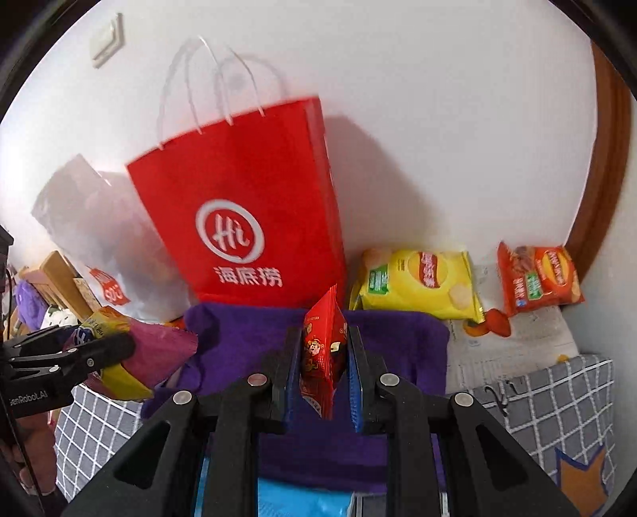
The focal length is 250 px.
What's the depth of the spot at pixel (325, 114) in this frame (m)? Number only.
0.255
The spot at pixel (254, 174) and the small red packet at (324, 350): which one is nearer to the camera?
small red packet at (324, 350)
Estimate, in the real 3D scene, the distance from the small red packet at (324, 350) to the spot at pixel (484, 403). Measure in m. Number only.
0.239
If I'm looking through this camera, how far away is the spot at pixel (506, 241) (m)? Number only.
0.335
